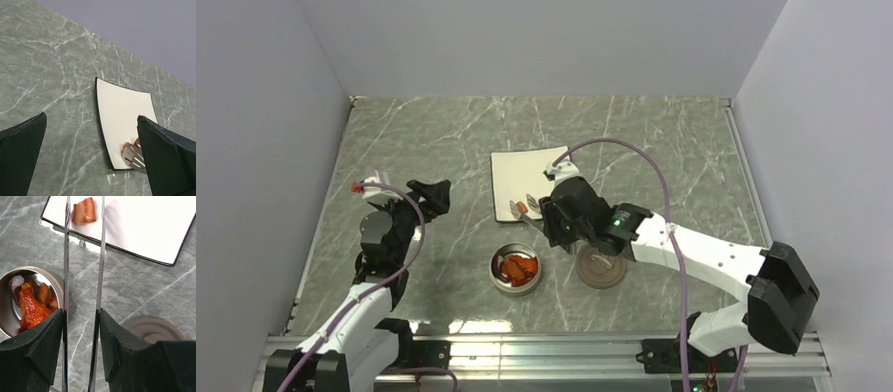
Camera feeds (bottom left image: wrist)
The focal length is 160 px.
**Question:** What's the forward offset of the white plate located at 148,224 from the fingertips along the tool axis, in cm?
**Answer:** That'd be 14.5 cm.

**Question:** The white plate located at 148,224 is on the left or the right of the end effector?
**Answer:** My answer: right.

